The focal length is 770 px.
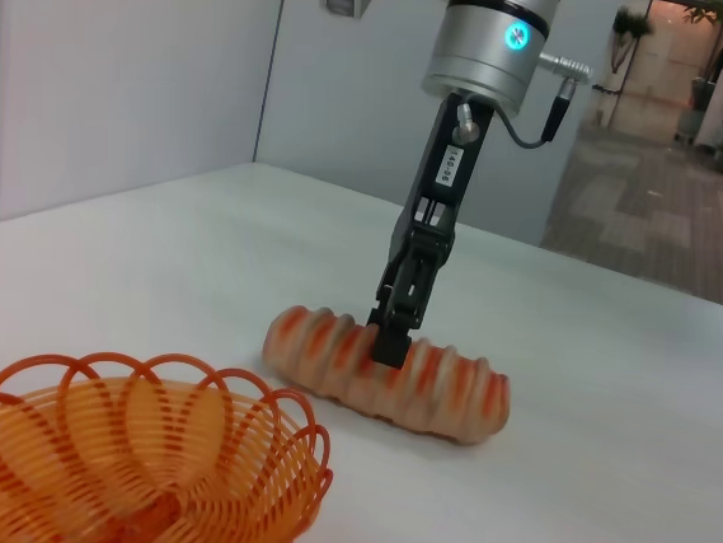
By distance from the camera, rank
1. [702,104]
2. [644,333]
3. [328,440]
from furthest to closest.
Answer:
[702,104] > [644,333] > [328,440]

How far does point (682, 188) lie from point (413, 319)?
3.825 metres

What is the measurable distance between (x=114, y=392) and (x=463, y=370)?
0.181 metres

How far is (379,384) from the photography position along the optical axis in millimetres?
410

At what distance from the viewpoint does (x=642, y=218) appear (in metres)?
3.125

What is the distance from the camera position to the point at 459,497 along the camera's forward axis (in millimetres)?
371

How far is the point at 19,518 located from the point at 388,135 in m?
0.651

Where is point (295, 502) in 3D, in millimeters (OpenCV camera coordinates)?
(-26, 89, 299)

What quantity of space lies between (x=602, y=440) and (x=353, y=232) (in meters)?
0.344

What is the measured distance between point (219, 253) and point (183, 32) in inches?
9.18

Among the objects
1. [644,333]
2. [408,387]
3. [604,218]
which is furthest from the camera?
[604,218]

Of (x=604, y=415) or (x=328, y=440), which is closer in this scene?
(x=328, y=440)

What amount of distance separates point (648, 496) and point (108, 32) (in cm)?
51.1

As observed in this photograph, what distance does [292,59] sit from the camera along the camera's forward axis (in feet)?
2.863

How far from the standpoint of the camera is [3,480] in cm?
29.1

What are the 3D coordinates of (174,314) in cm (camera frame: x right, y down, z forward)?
(-11.8, 2.7, 48.9)

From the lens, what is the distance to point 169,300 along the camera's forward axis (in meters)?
0.508

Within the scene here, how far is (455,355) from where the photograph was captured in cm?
42.7

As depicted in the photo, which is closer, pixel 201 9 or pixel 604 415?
pixel 604 415

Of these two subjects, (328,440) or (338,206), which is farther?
(338,206)

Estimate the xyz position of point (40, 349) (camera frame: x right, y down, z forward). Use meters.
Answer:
(-0.174, 0.042, 0.417)

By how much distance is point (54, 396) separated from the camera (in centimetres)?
31.1

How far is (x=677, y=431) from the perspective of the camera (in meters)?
0.484
